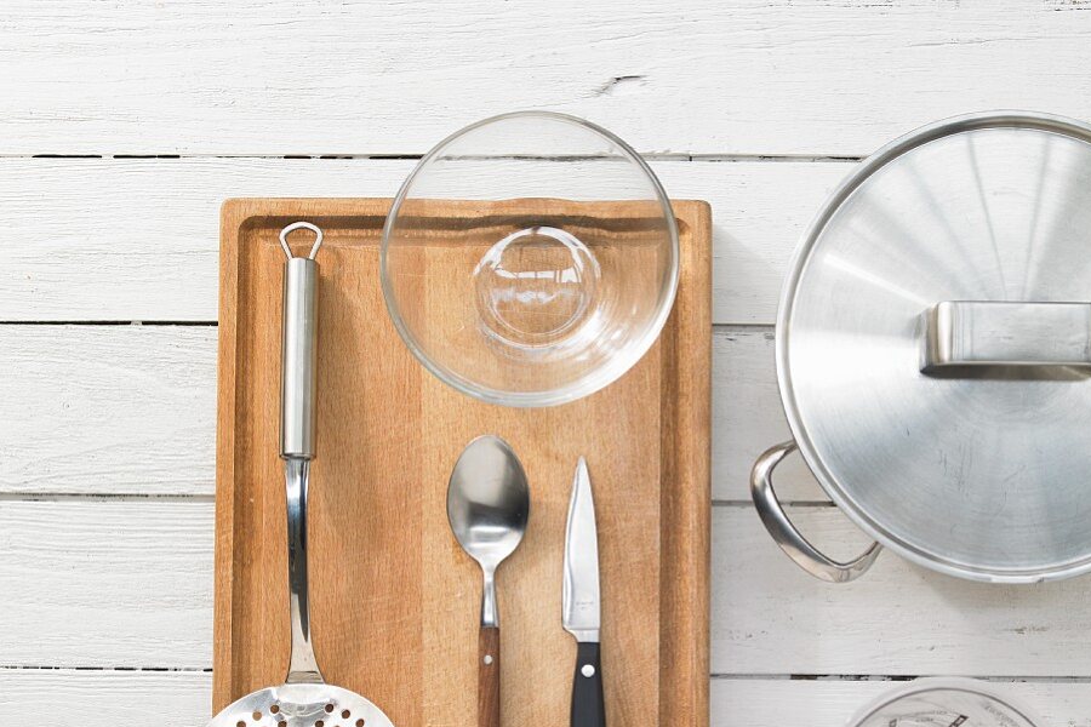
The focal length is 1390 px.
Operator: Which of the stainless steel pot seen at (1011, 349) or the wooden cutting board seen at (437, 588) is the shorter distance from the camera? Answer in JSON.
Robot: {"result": "stainless steel pot"}
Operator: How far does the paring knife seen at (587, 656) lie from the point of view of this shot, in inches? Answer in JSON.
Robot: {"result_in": 27.7}
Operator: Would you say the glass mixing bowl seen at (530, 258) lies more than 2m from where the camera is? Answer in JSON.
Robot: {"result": false}
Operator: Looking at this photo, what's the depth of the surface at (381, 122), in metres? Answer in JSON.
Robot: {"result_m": 0.747}
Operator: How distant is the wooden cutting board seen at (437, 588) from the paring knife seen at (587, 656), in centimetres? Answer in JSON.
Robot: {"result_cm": 8.6}
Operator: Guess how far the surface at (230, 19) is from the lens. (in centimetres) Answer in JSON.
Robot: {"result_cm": 75.0}
